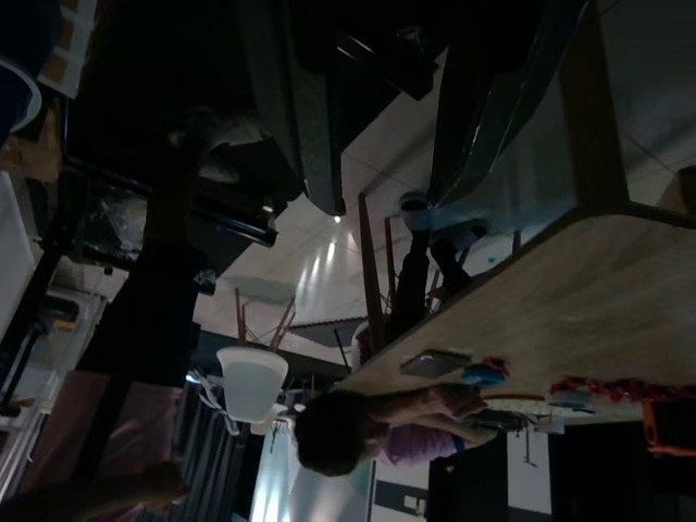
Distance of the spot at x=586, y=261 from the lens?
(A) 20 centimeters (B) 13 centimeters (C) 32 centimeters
C
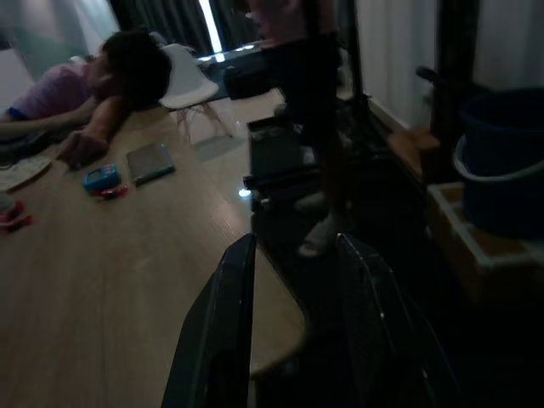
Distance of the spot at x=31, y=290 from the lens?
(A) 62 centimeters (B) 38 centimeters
B
